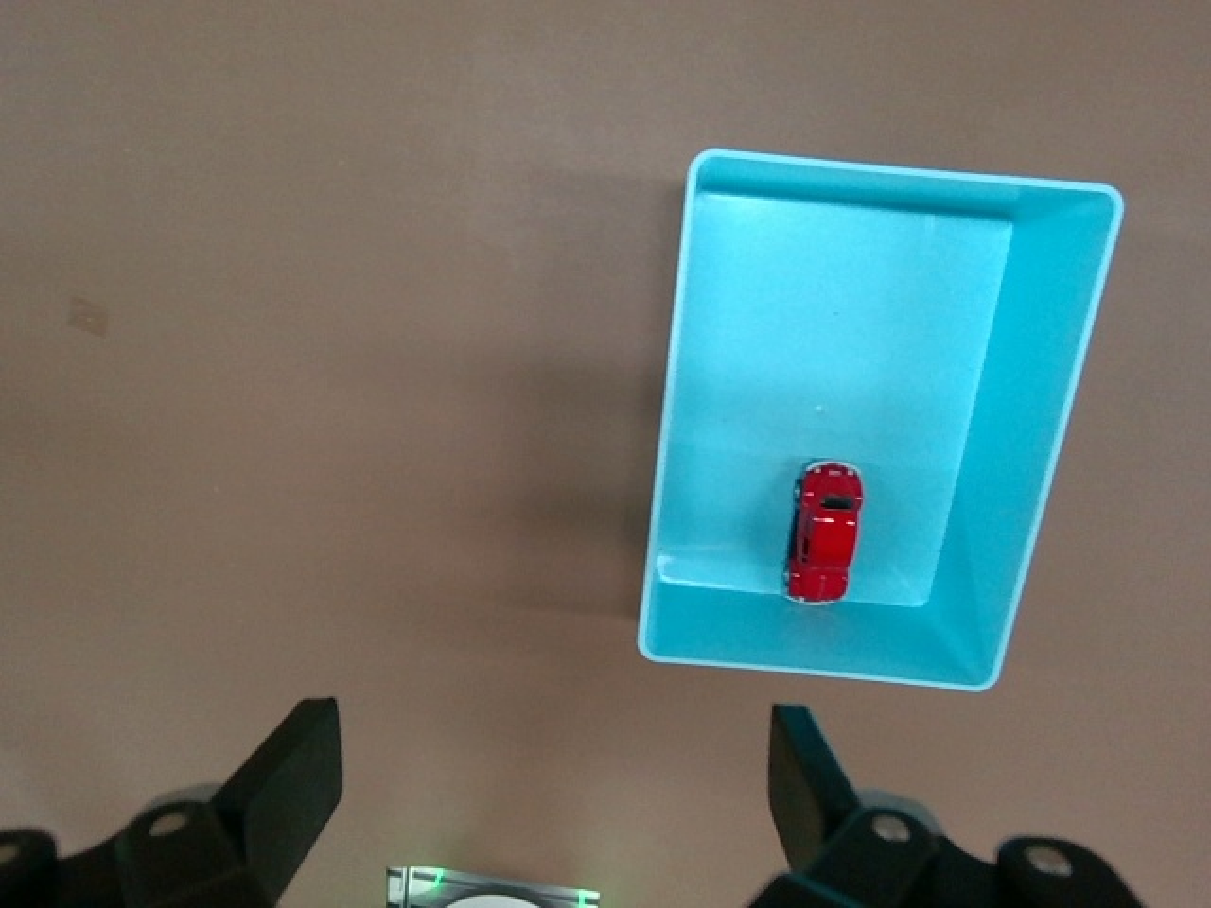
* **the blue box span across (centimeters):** 26
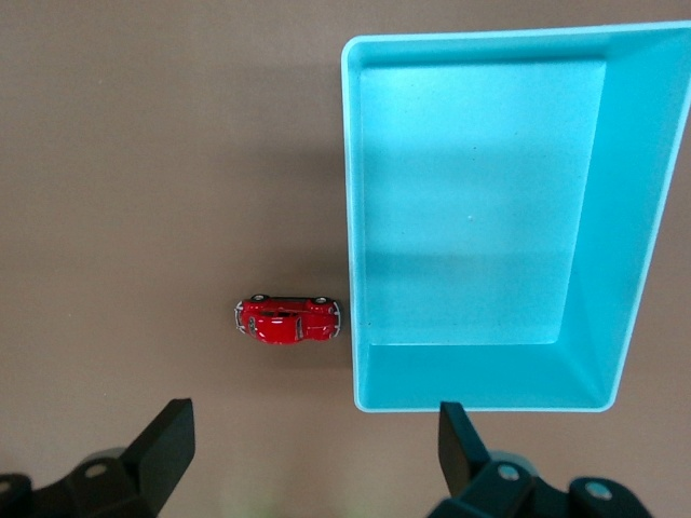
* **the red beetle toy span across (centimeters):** 5
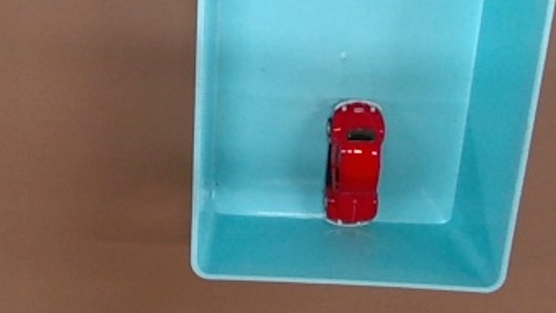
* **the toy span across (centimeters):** 4
